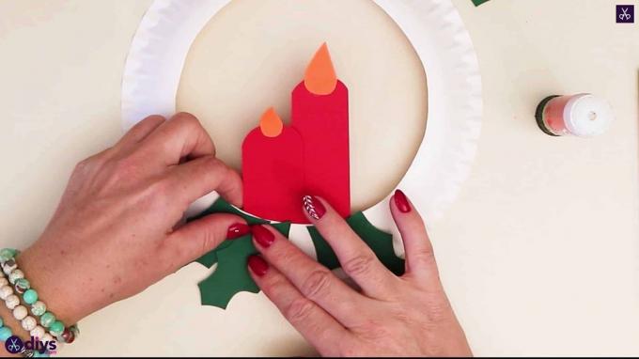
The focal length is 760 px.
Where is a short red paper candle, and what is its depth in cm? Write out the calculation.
Pixel: (273, 170)
Opposite edges: (269, 109), (277, 220)
Apparent size = sqrt((277 - 269)^2 + (220 - 109)^2) = 111 px
True size: about 7.1 cm
Distance = focal length * true size / apparent size = 760 * 7.1 / 111 = 48.6 cm
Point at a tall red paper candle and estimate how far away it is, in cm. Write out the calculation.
Pixel: (323, 132)
Opposite edges: (321, 45), (340, 214)
Apparent size = sqrt((340 - 321)^2 + (214 - 45)^2) = 170 px
True size: about 10.9 cm
Distance = focal length * true size / apparent size = 760 * 10.9 / 170 = 48.7 cm
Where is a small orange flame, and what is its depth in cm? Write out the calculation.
Pixel: (320, 72)
Opposite edges: (319, 94), (322, 43)
Apparent size = sqrt((322 - 319)^2 + (94 - 43)^2) = 51 px
True size: about 3.2 cm
Distance = focal length * true size / apparent size = 760 * 3.2 / 51 = 47.7 cm
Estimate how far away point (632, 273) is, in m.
0.529
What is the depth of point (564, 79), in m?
0.519
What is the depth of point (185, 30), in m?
0.487
